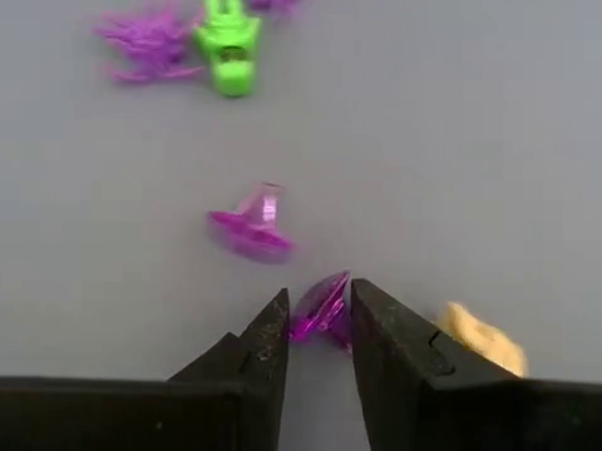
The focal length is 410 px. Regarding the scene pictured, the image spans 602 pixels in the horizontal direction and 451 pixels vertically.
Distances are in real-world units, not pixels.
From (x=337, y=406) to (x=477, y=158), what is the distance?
0.291ft

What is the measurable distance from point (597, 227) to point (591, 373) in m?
0.046

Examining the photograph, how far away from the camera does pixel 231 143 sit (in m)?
0.120

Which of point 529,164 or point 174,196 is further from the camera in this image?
point 529,164

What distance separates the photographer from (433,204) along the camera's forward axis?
0.127 m

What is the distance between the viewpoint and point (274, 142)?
0.123m

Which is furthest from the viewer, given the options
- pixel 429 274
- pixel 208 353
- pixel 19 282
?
pixel 429 274

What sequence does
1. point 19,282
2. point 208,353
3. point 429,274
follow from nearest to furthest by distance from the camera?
point 208,353, point 19,282, point 429,274

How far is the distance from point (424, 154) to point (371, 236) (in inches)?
1.34

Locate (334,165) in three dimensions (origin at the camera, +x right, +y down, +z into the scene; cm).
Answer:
(1.0, -1.8, 12.5)

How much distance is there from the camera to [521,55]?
155 mm

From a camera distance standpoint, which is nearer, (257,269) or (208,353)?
(208,353)

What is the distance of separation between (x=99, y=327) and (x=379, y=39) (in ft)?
0.421

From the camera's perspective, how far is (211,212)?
10.8cm

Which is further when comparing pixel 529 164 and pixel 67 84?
pixel 529 164

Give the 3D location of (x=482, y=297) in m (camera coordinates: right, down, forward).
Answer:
(0.051, 0.021, 0.120)

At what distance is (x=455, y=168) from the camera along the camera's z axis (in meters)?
0.133

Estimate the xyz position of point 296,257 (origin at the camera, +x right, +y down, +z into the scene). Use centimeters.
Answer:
(-0.1, 0.9, 11.3)

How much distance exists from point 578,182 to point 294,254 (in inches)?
3.91

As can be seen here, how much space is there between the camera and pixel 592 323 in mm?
125

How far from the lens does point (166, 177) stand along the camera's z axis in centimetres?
11.3

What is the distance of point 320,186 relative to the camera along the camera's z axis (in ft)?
0.399

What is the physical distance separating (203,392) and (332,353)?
0.078 meters
